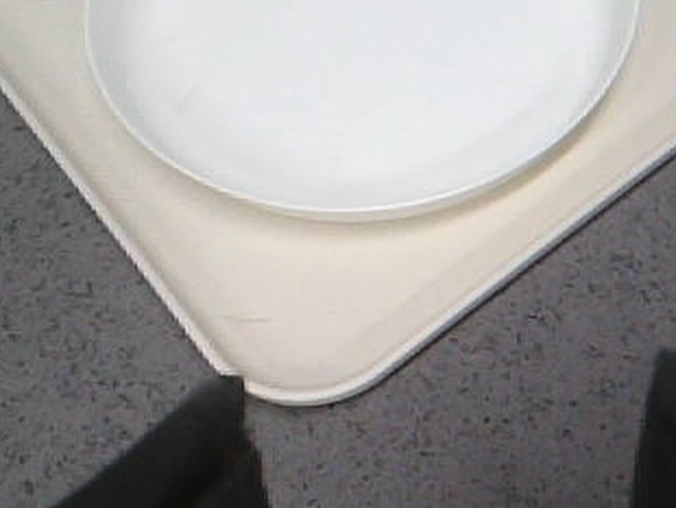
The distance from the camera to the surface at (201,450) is 0.100 m.
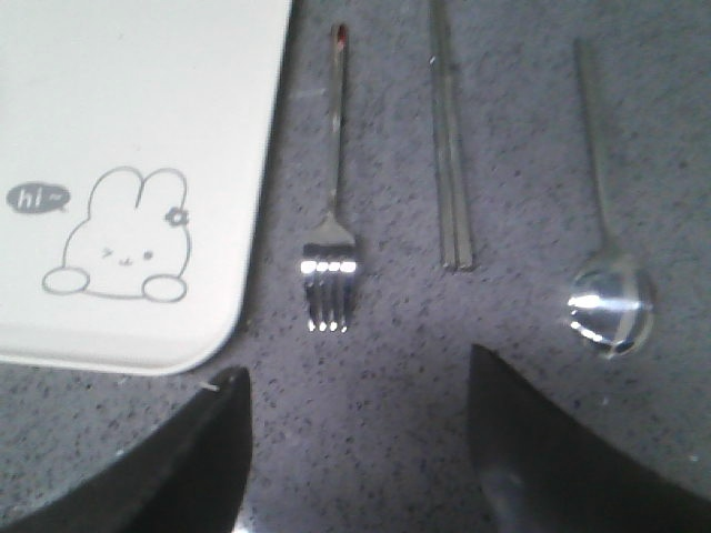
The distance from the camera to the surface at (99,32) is 0.318 m.
